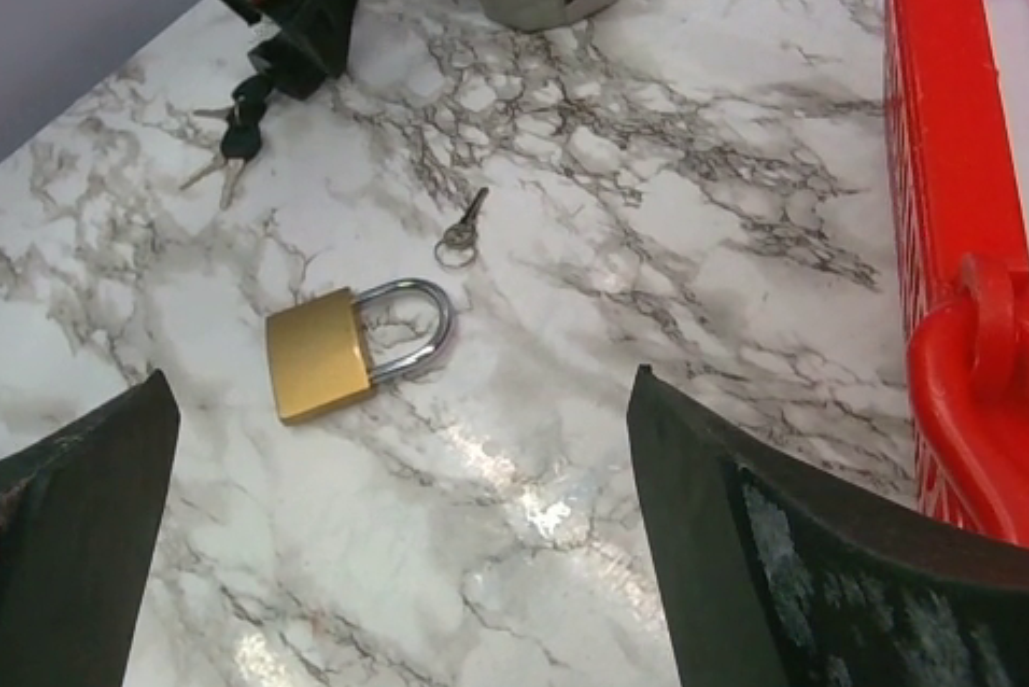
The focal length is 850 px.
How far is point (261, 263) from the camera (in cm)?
50.8
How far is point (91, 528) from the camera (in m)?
0.11
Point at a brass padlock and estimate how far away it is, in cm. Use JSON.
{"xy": [315, 343], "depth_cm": 44.2}
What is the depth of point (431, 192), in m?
0.50
